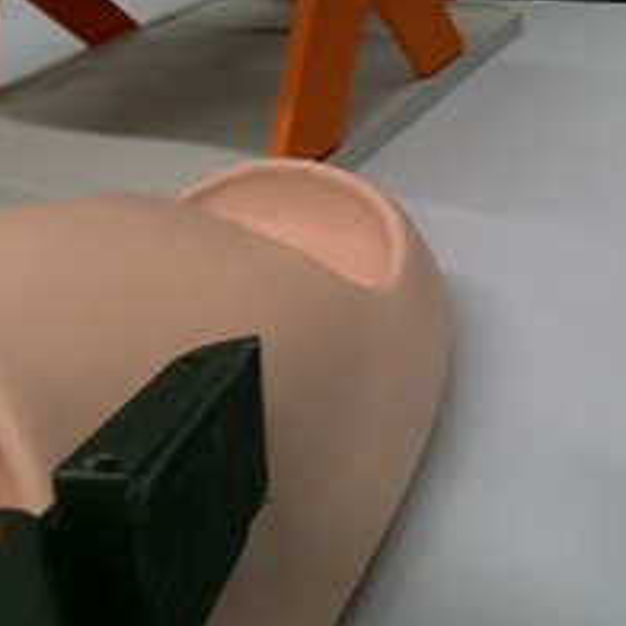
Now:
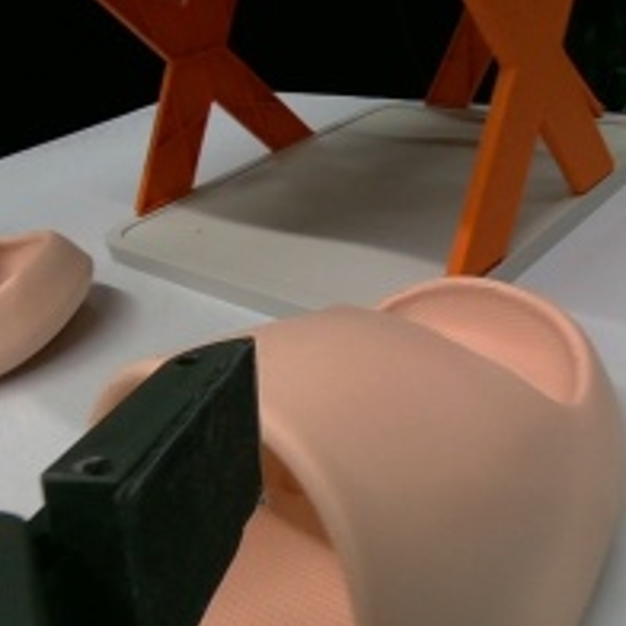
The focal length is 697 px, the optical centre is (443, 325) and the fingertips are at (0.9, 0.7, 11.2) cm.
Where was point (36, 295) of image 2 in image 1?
out of view
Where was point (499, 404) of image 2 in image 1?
[285, 289]
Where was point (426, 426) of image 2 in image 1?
[172, 314]
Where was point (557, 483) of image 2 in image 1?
[355, 373]
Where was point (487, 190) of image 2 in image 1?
[307, 66]
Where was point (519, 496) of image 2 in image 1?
[300, 389]
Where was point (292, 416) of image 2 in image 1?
out of view
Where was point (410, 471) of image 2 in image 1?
[139, 365]
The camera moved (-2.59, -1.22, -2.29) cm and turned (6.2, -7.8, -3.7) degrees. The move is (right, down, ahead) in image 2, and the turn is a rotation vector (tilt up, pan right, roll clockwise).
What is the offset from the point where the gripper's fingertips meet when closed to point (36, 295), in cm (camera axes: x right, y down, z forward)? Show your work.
Match in image 1: out of view, so can't triangulate
Depth ≈ 29.6 cm
Right of the camera = (x - centre x) × depth / focal length = (36 - 443) × 29.6 / 697 = -17.3 cm
Down from the camera = (y - centre y) × depth / focal length = (295 - 325) × 29.6 / 697 = -1.3 cm
From the fingertips = (right, down, depth) - fingertips = (-17.3, -1.3, 29.6) - (0.9, 0.7, 11.2) = (-18.2, -2.0, 18.4) cm
Between the fingers? no
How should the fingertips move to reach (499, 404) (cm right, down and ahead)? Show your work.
Match in image 1: (285, 289)
Lens distortion: small
Corrected for the turn = (285, 289) rotated by (-6.2, 7.8, 3.7) degrees = (383, 358)
Shift in x = 383 - 499 = -116 px
Pixels from centre = 383 - 443 = -60 px
Depth = (focal length × move right - pixels from centre × move ahead) / shift = (697 × (-2.59) - (-60) × (-2.29)) / (-116) = (-1805.23 - 137.4) / (-116) = -1942.63 / (-116) = 16.7 cm
Right of the camera = (x - centre x) × depth / focal length = (499 - 443) × 16.7 / 697 = 1.3 cm
Down from the camera = (y - centre y) × depth / focal length = (404 - 325) × 16.7 / 697 = 1.9 cm
From the fingertips = (right, down, depth) - fingertips = (1.3, 1.9, 16.7) - (0.9, 0.7, 11.2) = (0.4, 1.2, 5.5) cm
Between the fingers? no
